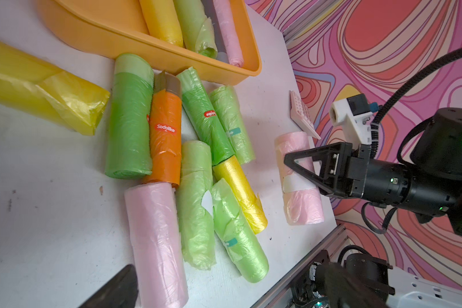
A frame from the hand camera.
the pink roll at column 155, row 238 L/R of the fingertips: Left.
lateral correction for the green roll at column 233, row 229: Right by 0.6 cm.
fingertips → the yellow roll at column 227, row 171: 21.8 cm.
end effector advance needed to reach the pink roll at column 155, row 238: 8.5 cm.
